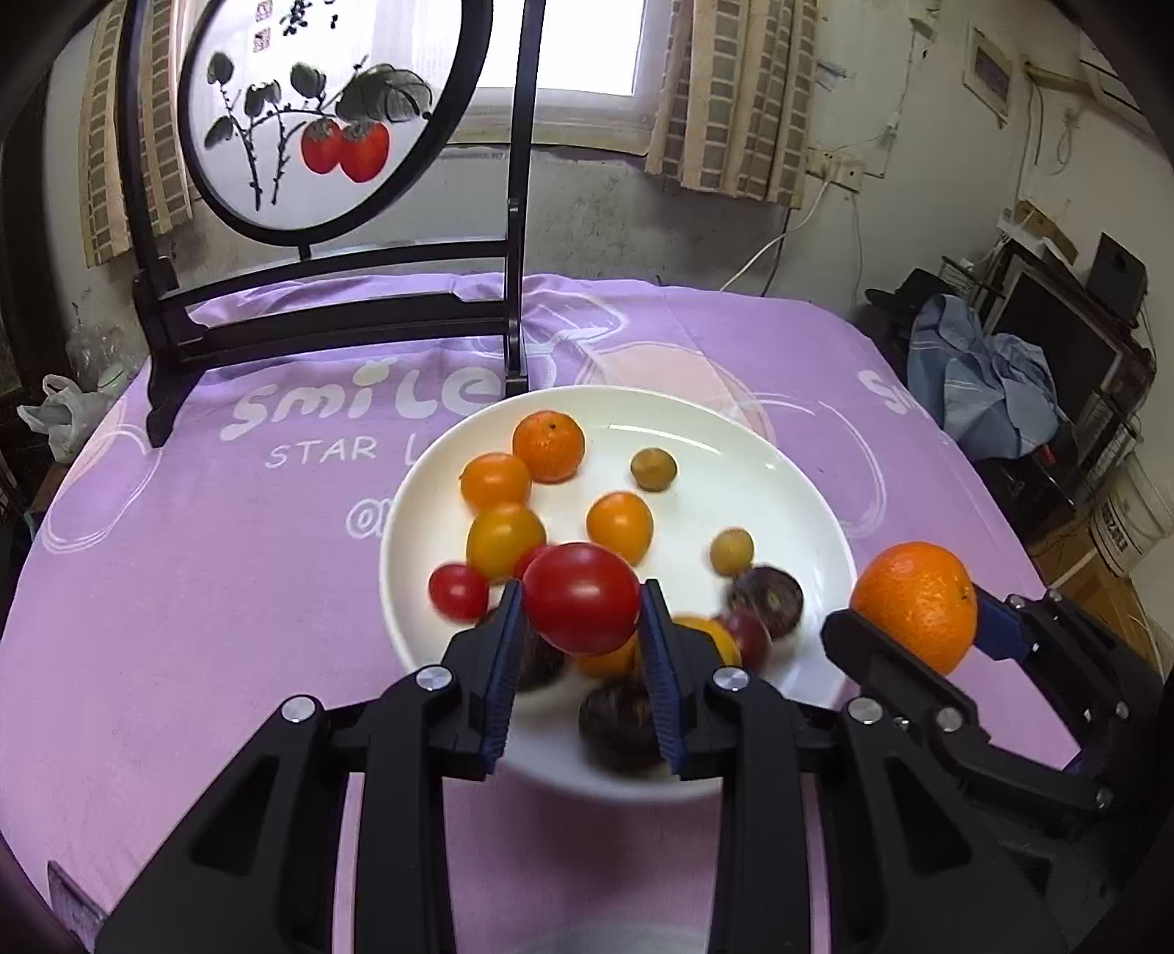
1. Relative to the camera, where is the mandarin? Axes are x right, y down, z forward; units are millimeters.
(89, 35, 91)
